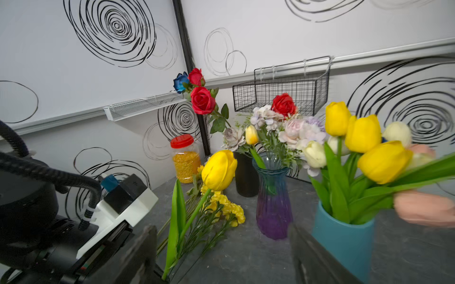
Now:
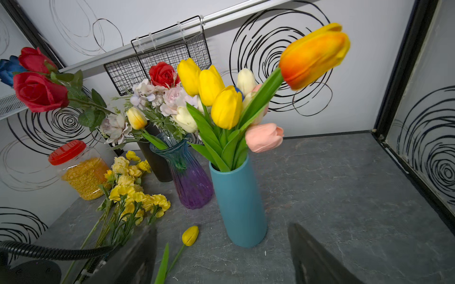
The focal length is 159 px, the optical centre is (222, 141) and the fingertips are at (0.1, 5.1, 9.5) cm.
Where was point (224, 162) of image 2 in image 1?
[348, 212]
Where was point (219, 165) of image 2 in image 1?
[335, 212]
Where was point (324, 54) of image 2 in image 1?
out of view
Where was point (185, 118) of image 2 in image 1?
[317, 153]
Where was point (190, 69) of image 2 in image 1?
[343, 112]
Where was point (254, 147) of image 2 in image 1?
[406, 215]
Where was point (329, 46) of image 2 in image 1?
out of view
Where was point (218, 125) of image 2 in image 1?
[368, 175]
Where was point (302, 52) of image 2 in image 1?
out of view
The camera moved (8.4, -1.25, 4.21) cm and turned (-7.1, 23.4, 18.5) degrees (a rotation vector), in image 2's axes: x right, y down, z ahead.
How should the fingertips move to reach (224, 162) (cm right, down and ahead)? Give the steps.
In image 1: (348, 212)
Lens distortion: small
With the camera's turn undone = (348, 212) rotated by (7.1, -23.4, -18.5) degrees = (272, 154)
Shift in x = 272 - 224 = 48 px
Pixels from centre = 272 - 222 = 50 px
Depth = (focal length · move right - pixels from centre · move ahead) / shift = (159 · 8.4 - 50 · 4.21) / 48 = (1335.6 - 210.5) / 48 = 1125.1 / 48 = 23.4 cm
Right of the camera ≈ 0.2 cm
Down from the camera ≈ 2.9 cm
Offset = (right, down, depth) - fingertips = (0.2, 2.9, 23.4) - (0.1, 5.1, 9.5) = (0.1, -2.2, 13.9) cm
Is that point where the fingertips would close? no
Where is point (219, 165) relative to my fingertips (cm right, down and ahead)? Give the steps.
In image 1: (335, 212)
Lens distortion: small
With the camera's turn undone = (335, 212) rotated by (7.1, -23.4, -18.5) degrees = (264, 158)
Shift in x = 264 - 219 = 45 px
Pixels from centre = 264 - 222 = 42 px
Depth = (focal length · move right - pixels from centre · move ahead) / shift = (159 · 8.4 - 42 · 4.21) / 45 = (1335.6 - 176.82) / 45 = 1158.78 / 45 = 25.8 cm
Right of the camera ≈ -0.6 cm
Down from the camera ≈ 3.7 cm
Offset = (right, down, depth) - fingertips = (-0.6, 3.7, 25.8) - (0.1, 5.1, 9.5) = (-0.7, -1.4, 16.3) cm
Is that point where the fingertips would close? no
